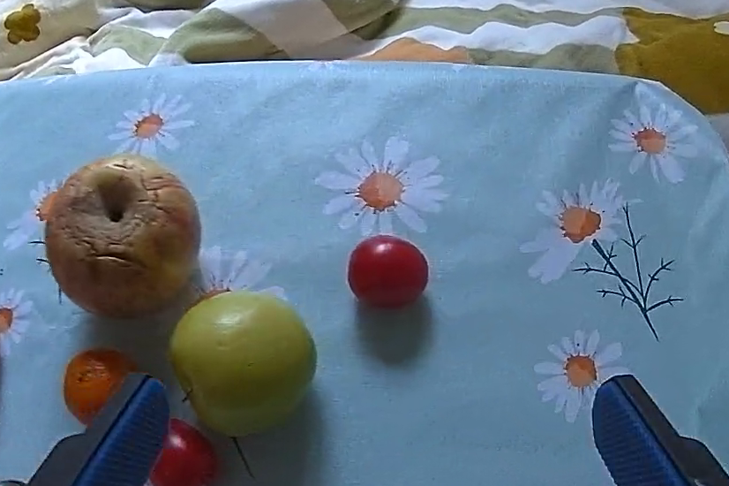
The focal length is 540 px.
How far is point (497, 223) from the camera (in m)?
0.251
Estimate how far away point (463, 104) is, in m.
0.289
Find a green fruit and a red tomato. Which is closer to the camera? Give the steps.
Green fruit: at (240, 348), depth ≈ 17.7 cm
Red tomato: at (387, 272), depth ≈ 21.7 cm
Compare the depths: 17.7 < 21.7
Closer: green fruit
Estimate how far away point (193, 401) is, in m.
0.181
